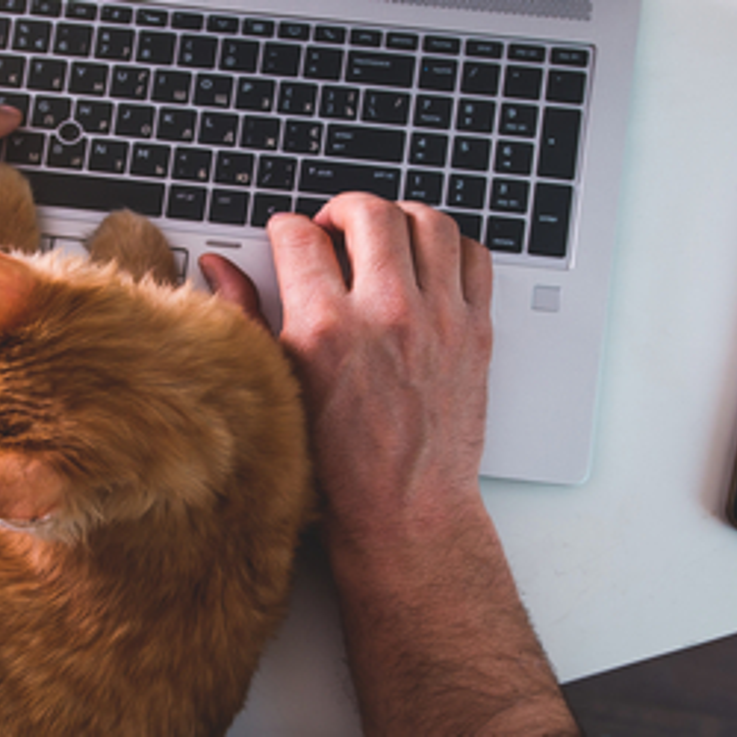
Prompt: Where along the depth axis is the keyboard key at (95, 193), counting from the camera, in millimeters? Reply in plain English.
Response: Depth: 491 mm.

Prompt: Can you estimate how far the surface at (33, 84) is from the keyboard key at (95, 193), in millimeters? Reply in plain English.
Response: Straight line: 59 mm.

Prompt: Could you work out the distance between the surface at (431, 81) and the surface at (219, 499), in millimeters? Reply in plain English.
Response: approx 215 mm

